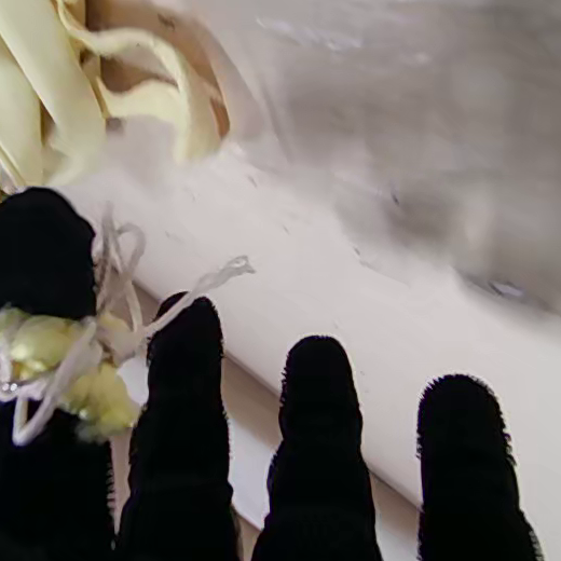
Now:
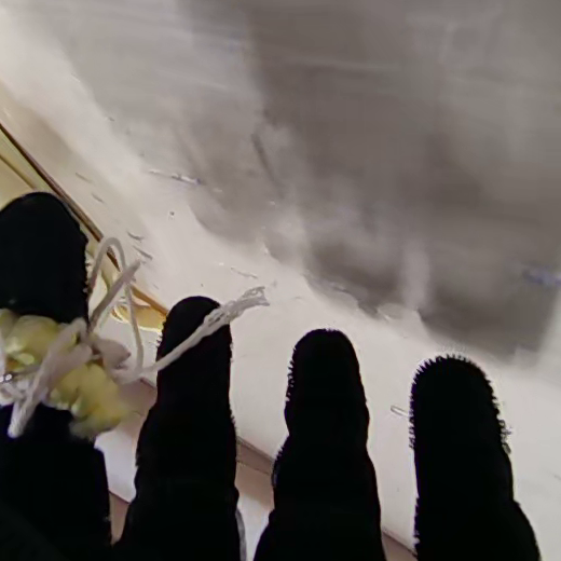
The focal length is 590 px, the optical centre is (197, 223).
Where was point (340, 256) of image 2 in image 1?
out of view
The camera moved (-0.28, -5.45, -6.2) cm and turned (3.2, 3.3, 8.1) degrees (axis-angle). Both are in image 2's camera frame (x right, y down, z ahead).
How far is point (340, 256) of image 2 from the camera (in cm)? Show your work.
Match in image 1: out of view, so can't triangulate
Depth by eye ≈ 14.8 cm
